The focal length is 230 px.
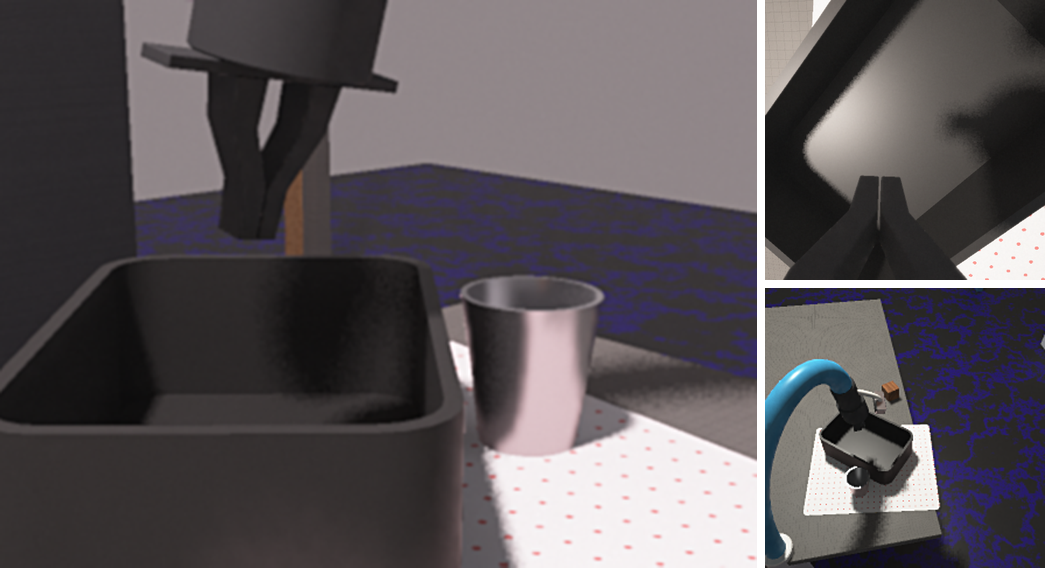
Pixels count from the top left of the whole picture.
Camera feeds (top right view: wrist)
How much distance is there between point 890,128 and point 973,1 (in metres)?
0.135

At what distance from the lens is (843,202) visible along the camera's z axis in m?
0.262

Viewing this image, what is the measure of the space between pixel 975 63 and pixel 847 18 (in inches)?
4.88

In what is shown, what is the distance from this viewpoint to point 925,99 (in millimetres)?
228

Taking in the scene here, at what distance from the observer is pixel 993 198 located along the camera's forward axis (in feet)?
0.623

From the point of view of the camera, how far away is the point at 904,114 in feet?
0.764

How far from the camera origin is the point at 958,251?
174mm

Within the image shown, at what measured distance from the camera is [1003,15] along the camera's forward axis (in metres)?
0.208

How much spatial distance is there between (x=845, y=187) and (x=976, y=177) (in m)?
0.141

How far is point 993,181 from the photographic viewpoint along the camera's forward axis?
20.7 centimetres

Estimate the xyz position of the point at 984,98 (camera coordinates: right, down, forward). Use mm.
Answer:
(74, -39, 226)

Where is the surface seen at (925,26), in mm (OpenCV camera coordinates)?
(18, -104, 212)

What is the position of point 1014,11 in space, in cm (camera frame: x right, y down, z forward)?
(8.9, -10.6, 20.1)

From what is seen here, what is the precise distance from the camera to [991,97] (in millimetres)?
226

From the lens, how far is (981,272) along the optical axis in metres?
0.279
